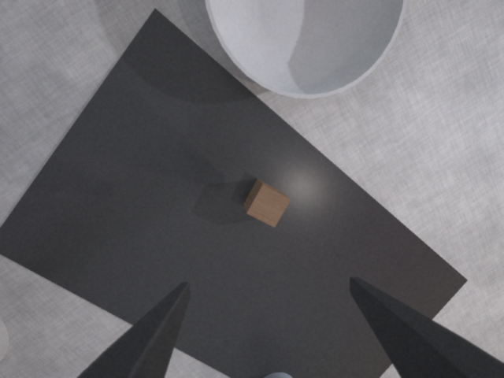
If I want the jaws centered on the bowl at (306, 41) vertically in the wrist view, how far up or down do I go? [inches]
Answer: up 6.6 inches
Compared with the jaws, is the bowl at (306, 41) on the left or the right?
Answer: right
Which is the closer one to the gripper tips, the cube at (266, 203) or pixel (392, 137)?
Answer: the cube at (266, 203)
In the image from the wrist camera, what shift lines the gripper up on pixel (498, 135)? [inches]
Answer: right 10.3 inches, up 3.5 inches
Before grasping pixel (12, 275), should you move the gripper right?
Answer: no
